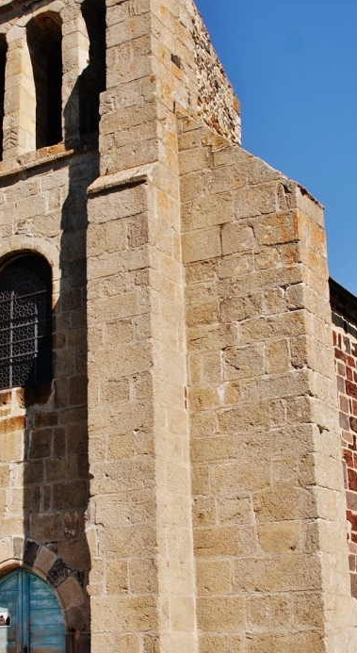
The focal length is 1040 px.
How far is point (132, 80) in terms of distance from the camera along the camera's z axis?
11106 mm

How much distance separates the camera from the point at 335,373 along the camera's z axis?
37.9ft

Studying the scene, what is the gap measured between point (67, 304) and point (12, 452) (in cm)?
170

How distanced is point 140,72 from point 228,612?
561cm

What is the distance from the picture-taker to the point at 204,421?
10099mm

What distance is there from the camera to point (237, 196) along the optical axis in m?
10.6

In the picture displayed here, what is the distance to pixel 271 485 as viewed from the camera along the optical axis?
9564mm

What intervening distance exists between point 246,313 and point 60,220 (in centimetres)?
272

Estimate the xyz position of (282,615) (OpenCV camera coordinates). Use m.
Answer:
(0.91, 2.55, 9.22)

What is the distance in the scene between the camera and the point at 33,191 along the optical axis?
475 inches

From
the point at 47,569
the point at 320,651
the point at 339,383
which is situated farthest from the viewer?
the point at 339,383

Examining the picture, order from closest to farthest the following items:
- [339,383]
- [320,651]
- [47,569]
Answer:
[320,651] → [47,569] → [339,383]

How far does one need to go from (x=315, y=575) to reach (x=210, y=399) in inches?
78.1

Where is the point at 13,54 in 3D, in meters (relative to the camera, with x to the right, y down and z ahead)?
(-2.06, -3.40, 12.97)

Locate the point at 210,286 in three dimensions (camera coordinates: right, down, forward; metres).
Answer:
(0.32, -0.40, 10.47)

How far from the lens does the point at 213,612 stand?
9.60 m

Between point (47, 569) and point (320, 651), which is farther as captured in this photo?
point (47, 569)

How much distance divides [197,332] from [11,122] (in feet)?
13.3

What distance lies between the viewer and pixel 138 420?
9615 millimetres

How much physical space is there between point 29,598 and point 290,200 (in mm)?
4920

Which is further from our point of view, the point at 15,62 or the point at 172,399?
the point at 15,62

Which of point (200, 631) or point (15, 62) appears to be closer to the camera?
point (200, 631)

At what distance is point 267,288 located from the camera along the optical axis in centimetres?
1011
